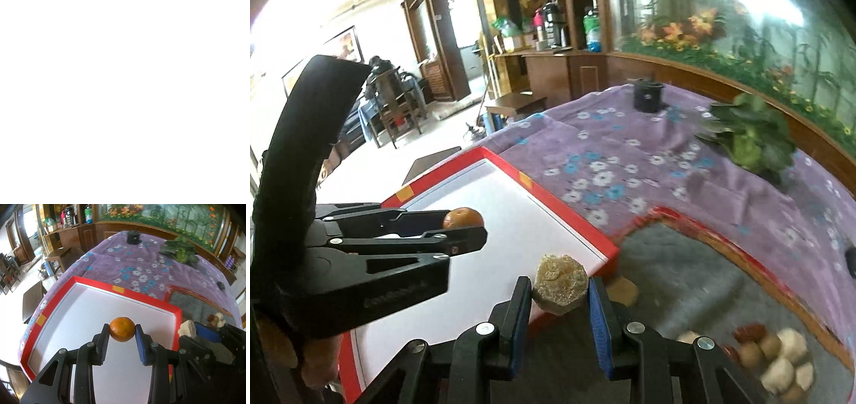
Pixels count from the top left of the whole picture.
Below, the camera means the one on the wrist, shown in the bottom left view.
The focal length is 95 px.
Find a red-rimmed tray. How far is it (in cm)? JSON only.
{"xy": [150, 302], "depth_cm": 18.5}
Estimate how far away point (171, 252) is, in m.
0.322
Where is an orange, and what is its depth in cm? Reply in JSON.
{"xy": [122, 329], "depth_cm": 10.7}
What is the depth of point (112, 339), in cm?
15.5
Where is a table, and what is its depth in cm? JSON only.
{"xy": [138, 268], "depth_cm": 27.3}
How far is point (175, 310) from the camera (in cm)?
16.8
